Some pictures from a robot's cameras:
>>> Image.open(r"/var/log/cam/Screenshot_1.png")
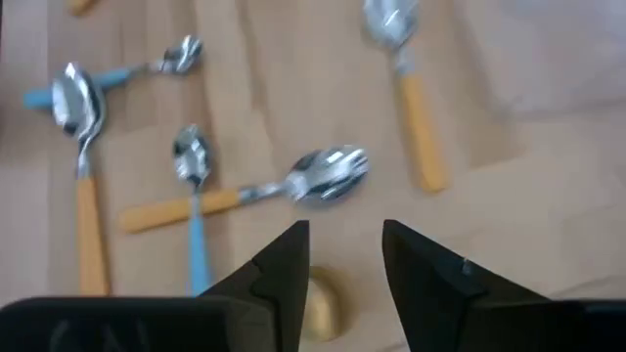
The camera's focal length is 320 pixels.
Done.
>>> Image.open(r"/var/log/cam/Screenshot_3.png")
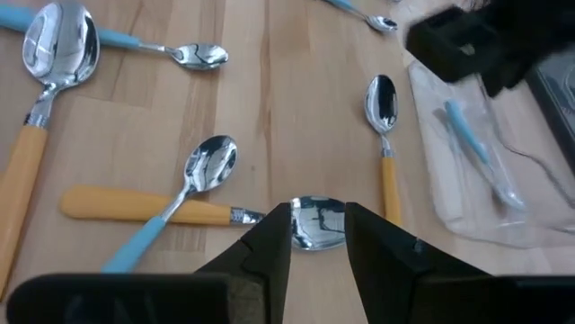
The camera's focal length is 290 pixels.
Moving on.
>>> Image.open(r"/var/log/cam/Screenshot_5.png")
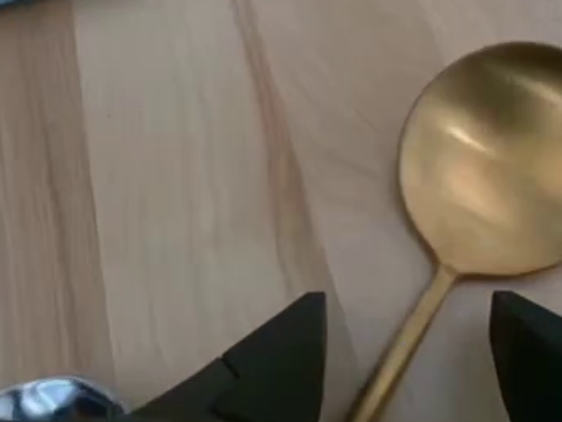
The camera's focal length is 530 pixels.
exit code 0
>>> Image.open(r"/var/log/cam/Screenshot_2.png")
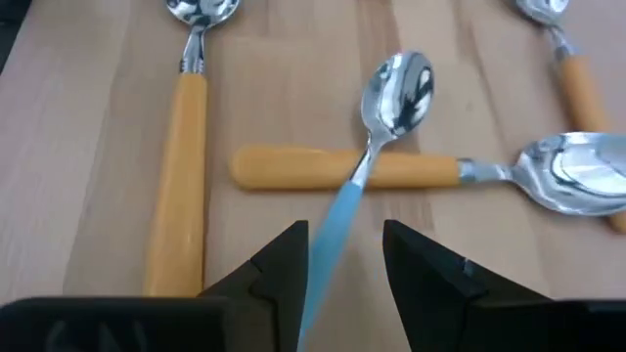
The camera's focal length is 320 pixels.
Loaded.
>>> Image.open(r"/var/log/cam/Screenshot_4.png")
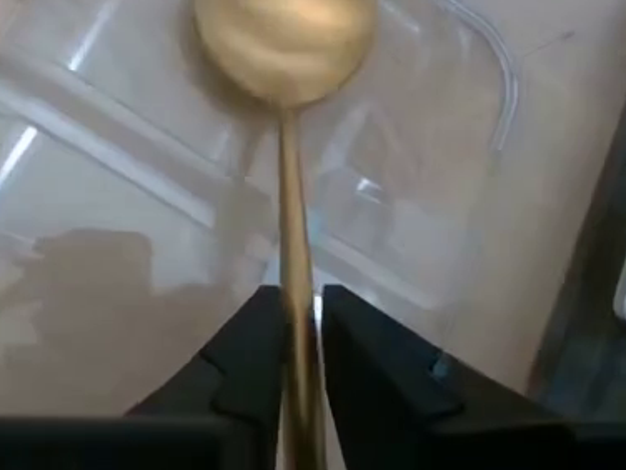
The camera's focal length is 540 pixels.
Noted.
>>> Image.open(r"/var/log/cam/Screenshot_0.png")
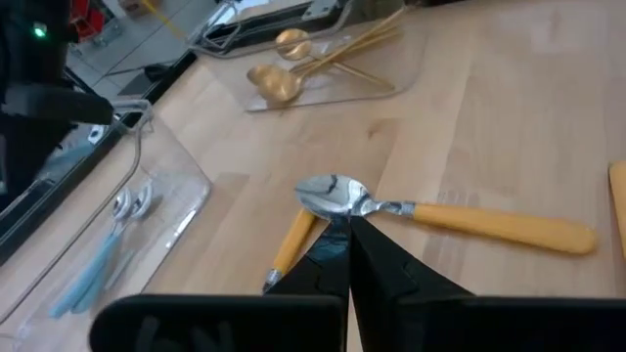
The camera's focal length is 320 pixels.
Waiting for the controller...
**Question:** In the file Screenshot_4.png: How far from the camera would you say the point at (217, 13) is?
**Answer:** I'd estimate 13.2 centimeters.

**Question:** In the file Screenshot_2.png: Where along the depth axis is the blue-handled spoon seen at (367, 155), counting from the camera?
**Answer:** That's 14.0 centimeters.

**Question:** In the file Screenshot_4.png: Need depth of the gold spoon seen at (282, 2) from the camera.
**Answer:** The camera is 13.4 centimeters from the gold spoon seen at (282, 2).

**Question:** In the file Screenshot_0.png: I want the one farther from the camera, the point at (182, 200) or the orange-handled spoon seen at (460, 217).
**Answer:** I think the point at (182, 200).

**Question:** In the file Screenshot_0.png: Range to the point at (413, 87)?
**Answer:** Around 32.2 centimeters.

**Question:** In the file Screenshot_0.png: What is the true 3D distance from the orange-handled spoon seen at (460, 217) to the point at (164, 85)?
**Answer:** ~60.4 centimeters

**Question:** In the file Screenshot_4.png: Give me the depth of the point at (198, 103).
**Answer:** That's 14.9 centimeters.

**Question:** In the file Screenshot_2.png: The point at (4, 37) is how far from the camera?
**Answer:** It's about 14.5 centimeters away.

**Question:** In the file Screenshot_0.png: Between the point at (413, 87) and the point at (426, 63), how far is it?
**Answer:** They're about 4.2 centimeters apart.

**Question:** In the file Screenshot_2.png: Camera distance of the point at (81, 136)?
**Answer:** Close to 13.4 centimeters.

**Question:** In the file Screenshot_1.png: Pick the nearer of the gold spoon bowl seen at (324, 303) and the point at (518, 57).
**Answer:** Should be the gold spoon bowl seen at (324, 303).

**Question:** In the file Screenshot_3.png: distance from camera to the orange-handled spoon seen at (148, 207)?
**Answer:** Looks like 17.8 centimeters.

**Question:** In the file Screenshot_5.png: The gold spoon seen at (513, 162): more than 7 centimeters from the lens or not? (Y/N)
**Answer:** Y

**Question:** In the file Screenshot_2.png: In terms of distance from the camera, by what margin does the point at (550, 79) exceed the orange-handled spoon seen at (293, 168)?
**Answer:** By about 5.0 centimeters.

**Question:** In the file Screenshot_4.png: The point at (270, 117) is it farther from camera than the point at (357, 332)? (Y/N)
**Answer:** Y

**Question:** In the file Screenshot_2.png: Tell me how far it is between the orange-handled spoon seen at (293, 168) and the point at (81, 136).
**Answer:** Roughly 9.2 centimeters.

